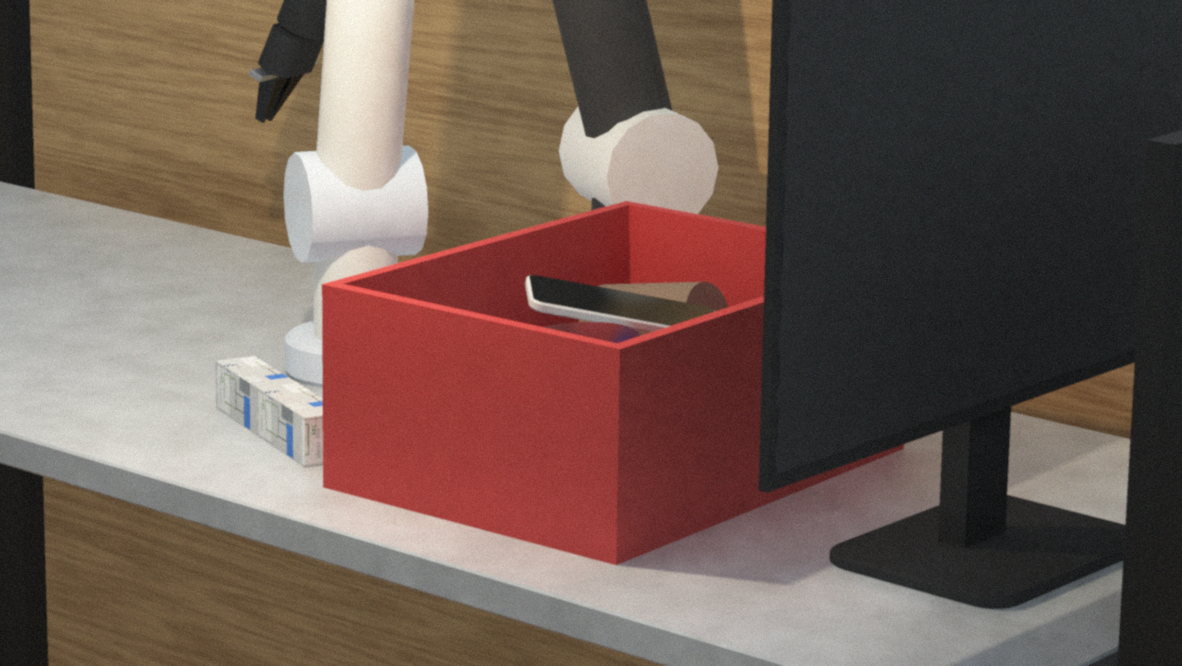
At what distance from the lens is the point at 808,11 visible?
91.66 inches

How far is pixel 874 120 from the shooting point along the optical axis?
2409mm

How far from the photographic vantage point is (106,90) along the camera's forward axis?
383.4 centimetres

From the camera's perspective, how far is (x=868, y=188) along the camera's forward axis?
95.22 inches

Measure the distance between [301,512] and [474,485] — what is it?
0.476 ft

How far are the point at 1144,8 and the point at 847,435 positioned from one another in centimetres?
45.3

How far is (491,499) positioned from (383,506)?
110mm

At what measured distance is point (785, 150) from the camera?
7.669 feet

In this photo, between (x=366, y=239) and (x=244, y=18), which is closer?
(x=366, y=239)

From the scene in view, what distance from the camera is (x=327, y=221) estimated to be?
3017mm

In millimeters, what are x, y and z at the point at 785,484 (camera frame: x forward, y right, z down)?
(2409, 137, 107)

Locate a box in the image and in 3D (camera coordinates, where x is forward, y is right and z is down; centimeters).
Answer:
(272, 407), at (287.5, -26.8, 6.3)

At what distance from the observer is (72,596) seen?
4.04 m

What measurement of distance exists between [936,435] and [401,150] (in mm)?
539

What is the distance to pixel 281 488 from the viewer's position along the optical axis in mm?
2770

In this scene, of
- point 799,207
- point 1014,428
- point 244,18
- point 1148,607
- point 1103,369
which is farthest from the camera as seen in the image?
point 244,18

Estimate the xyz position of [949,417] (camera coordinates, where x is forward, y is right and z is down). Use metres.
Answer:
(2.551, 0.267, 0.063)

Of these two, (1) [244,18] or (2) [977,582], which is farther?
(1) [244,18]
